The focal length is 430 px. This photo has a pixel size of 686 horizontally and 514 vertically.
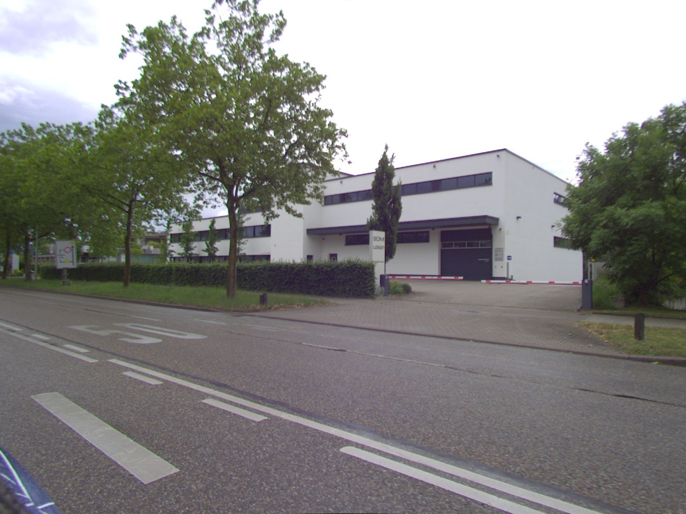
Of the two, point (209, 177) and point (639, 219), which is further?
point (209, 177)

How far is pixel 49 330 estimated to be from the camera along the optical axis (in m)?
10.2

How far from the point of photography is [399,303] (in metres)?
18.1

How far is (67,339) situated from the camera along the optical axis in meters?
8.88

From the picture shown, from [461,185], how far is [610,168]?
1537 cm

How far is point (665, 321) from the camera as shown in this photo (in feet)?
38.9

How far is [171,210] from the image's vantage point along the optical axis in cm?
2710

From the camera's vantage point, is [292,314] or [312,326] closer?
[312,326]

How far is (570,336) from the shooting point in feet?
32.4

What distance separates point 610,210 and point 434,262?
1843cm

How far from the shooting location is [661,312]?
532 inches

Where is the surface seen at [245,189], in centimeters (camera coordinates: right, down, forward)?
(-429, -286, 1880)

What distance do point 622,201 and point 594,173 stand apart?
3078 millimetres

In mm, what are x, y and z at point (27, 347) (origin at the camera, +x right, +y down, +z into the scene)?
(-5820, 1619, 7986)

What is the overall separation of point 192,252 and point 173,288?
3294 centimetres

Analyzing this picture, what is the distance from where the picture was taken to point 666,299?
17559 millimetres

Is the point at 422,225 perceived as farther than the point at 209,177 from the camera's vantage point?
Yes

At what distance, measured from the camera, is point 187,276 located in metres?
29.9

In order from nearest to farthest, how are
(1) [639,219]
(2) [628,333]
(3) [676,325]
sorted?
1. (2) [628,333]
2. (3) [676,325]
3. (1) [639,219]

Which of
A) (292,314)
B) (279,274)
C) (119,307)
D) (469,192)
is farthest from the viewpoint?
(469,192)

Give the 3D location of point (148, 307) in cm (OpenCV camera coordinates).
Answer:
(-889, 224, 1967)

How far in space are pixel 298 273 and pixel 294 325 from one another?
32.8 ft

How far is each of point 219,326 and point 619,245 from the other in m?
12.6
